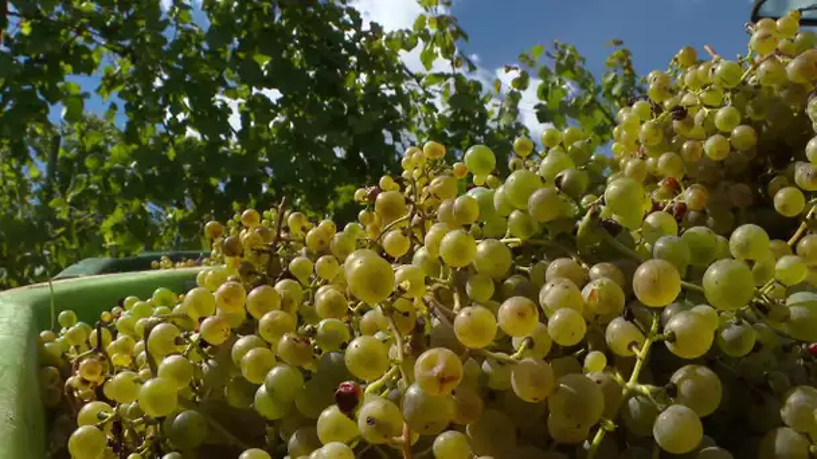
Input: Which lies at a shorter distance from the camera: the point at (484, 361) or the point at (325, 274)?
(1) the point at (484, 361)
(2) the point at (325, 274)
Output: (1)
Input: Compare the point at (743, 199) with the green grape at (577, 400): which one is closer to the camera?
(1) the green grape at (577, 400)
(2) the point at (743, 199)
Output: (1)
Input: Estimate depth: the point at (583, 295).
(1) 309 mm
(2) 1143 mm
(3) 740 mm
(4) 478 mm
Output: (1)
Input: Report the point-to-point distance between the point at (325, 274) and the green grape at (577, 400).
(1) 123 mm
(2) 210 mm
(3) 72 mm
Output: (1)
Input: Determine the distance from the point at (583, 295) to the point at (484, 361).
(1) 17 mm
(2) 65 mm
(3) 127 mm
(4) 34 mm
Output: (4)
